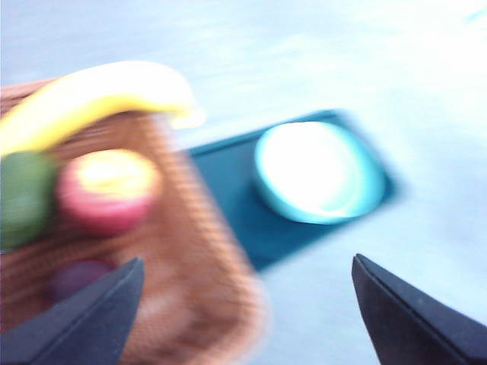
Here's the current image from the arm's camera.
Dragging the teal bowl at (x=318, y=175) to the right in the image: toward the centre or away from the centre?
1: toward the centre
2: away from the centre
2
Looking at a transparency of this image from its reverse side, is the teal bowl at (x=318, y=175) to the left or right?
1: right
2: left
2
